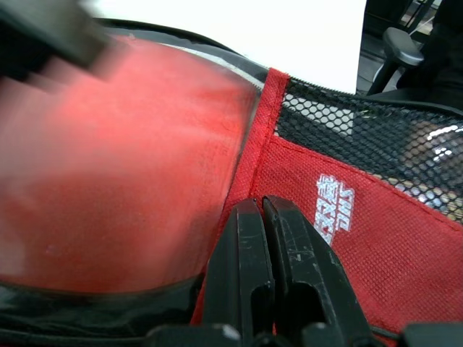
Teleop here, how wide is the white logo so I can set the jaws in centimetres? Tell me briefly.
=> The span of the white logo from edge to edge is 1.5cm.
What's the camera's distance to the white logo in centimetres? Tell me briefly.
=> The white logo sits 11.3cm from the camera.
